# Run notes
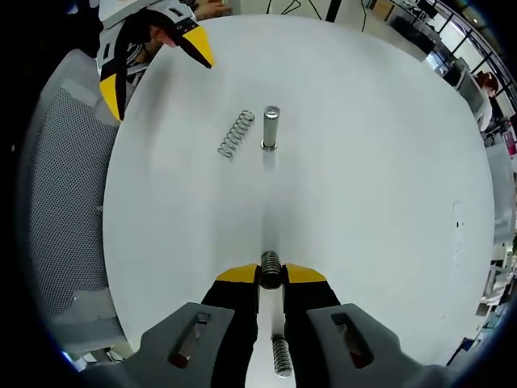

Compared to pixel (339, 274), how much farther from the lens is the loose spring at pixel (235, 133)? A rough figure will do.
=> About 0.03 metres
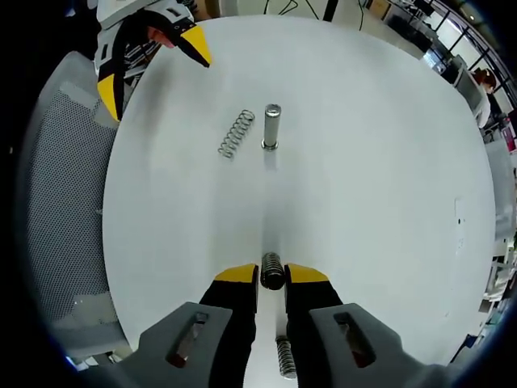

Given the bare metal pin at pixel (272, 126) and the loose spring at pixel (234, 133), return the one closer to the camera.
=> The bare metal pin
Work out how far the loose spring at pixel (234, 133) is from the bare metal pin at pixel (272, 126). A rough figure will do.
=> About 0.06 metres
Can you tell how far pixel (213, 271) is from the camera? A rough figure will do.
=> About 0.14 metres
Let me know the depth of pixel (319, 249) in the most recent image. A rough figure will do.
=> About 0.15 metres
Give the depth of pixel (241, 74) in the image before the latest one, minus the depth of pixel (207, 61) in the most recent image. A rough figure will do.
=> 0.07 metres
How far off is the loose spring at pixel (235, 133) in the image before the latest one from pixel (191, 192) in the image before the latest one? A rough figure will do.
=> About 0.08 metres
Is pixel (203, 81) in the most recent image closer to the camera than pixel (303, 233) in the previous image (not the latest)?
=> No
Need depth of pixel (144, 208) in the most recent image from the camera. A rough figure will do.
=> About 0.15 metres
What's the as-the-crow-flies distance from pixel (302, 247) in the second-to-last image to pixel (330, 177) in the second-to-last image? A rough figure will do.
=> About 0.07 metres
